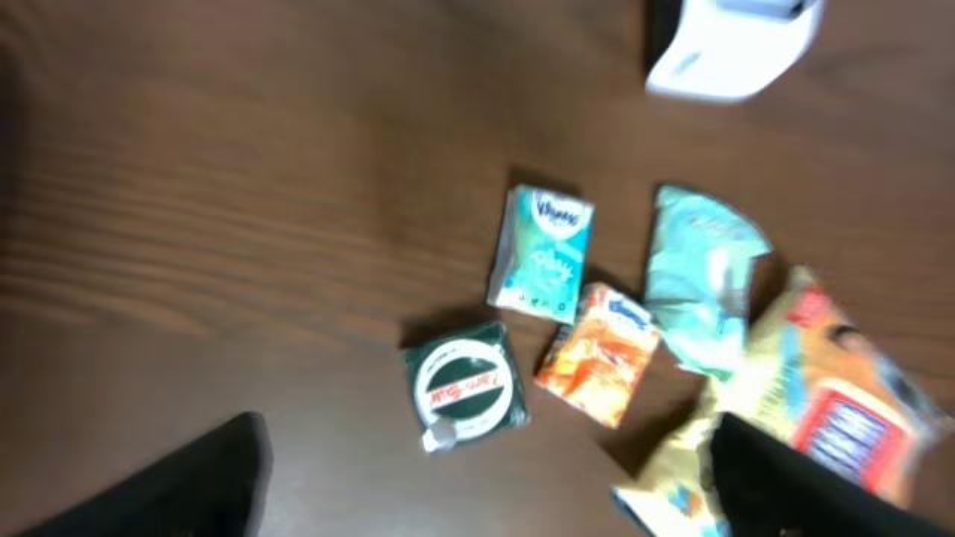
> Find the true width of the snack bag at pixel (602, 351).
approximately 2.2 inches
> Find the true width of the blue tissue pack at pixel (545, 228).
approximately 2.1 inches
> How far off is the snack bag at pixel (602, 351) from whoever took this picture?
approximately 11.4 inches
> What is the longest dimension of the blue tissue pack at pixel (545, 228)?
approximately 2.9 inches
